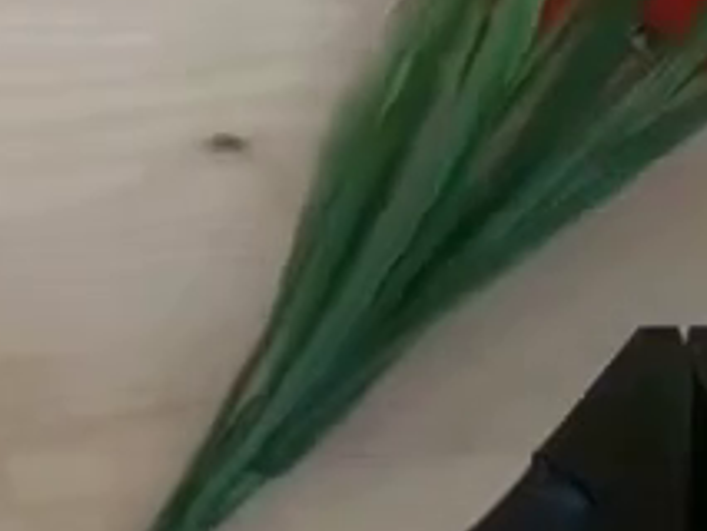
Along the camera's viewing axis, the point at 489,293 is 18.6 centimetres out.
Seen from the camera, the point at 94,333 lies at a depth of 19.6 centimetres.
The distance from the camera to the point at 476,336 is 18.8 centimetres.
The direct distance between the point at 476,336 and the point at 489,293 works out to 0.8 centimetres.
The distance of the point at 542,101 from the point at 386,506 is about 7.8 centimetres.
